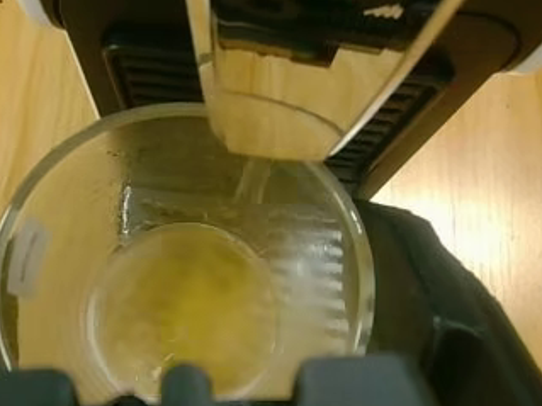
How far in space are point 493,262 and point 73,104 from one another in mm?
189

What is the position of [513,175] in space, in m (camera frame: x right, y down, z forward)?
(0.100, -0.010, 0.237)

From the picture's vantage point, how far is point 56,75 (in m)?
0.224

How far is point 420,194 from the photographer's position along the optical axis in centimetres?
22.8

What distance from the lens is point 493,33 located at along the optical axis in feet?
0.329

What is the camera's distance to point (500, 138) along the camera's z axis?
0.243 metres

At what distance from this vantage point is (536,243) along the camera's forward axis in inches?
8.96

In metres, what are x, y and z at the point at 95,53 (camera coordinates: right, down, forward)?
(-0.038, -0.033, 0.109)

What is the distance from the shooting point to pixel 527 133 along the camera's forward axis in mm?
245

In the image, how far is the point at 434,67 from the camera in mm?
110

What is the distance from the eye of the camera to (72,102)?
22.0cm

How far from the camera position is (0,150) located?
8.17 inches

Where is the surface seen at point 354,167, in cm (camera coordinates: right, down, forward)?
(2.3, -1.0, 15.4)
